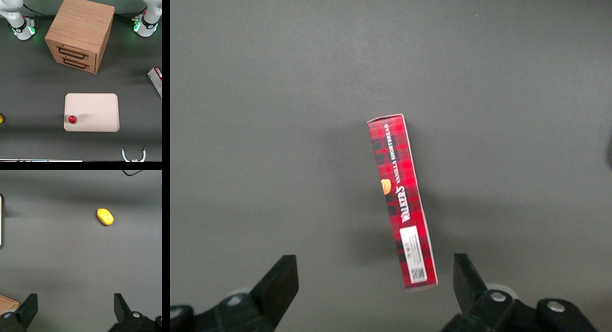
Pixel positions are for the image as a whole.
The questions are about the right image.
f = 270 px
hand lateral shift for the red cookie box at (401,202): Right: 2.3cm
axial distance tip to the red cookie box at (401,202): 14.9cm
